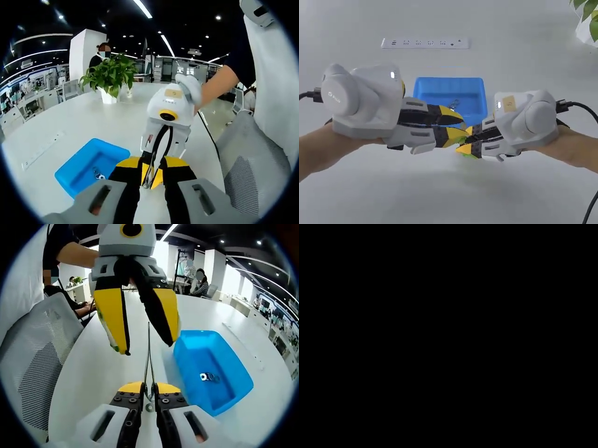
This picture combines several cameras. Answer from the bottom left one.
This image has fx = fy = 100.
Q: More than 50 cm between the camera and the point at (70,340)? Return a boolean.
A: False
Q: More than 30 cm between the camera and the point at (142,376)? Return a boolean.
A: False
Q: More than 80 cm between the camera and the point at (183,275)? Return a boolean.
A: True
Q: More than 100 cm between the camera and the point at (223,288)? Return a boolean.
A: True
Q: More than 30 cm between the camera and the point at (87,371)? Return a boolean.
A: False
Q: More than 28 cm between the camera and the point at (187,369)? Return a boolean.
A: False
